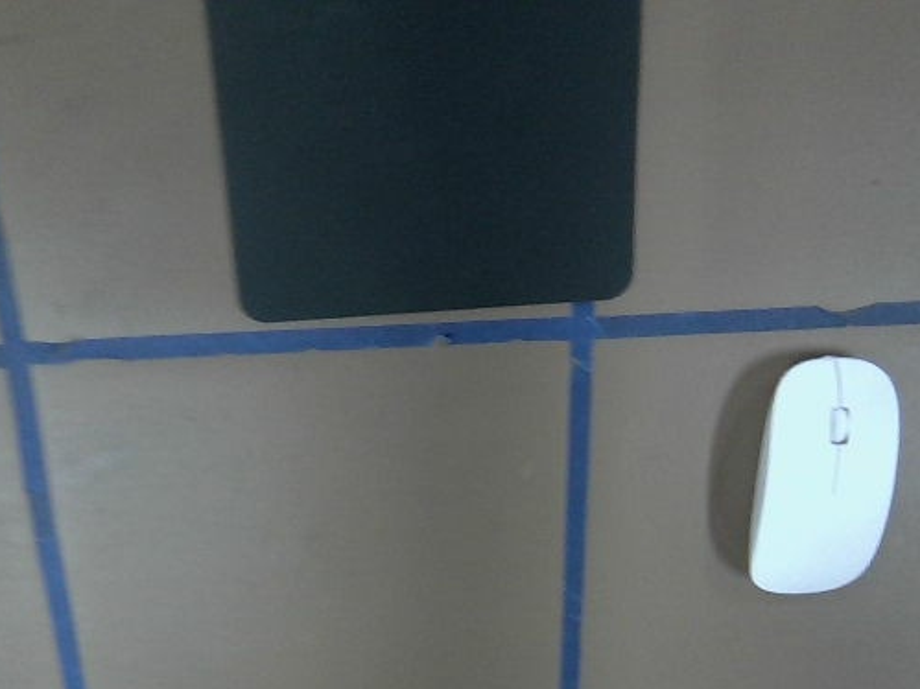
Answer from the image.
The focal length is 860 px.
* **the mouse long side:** 10.8 centimeters.
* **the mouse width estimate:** 6.1 centimeters.
